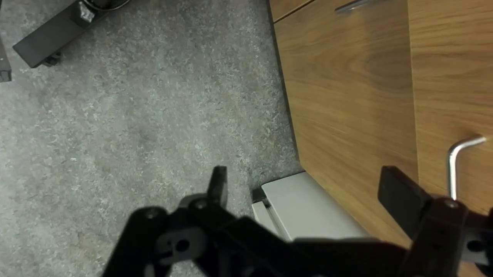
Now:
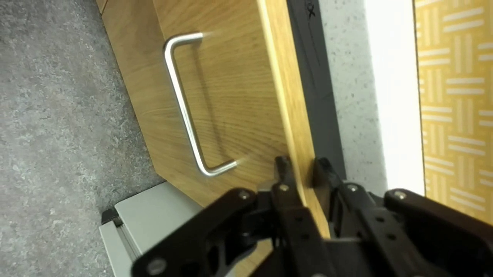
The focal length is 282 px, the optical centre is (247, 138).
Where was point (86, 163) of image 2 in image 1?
[244, 148]
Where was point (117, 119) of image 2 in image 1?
[271, 112]
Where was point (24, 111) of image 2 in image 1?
[206, 103]
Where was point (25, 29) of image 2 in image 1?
[212, 36]
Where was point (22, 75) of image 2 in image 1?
[207, 74]
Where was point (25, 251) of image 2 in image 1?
hidden
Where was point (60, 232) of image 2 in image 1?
hidden
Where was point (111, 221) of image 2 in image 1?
[261, 201]
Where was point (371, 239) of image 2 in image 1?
on the gripper
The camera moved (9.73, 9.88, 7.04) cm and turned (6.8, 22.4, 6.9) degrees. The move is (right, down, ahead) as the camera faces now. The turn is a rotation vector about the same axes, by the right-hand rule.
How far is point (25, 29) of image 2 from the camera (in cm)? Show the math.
In image 1: (212, 36)
Lens distortion: small
With the camera's turn undone = (212, 36) rotated by (-6.8, -22.4, -6.9) degrees = (79, 73)
Shift in x = 79 - 25 = 54 px
Pixels from centre = 79 - 247 = -168 px
Depth = (focal length · move right - pixels from centre · move ahead) / shift = (282 · 9.73 - (-168) · 7.04) / 54 = (2743.86 - (-1182.72)) / 54 = 3926.58 / 54 = 72.7 cm
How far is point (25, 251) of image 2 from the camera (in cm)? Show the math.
In image 1: hidden, so can't triangulate
Depth ≈ 77.6 cm
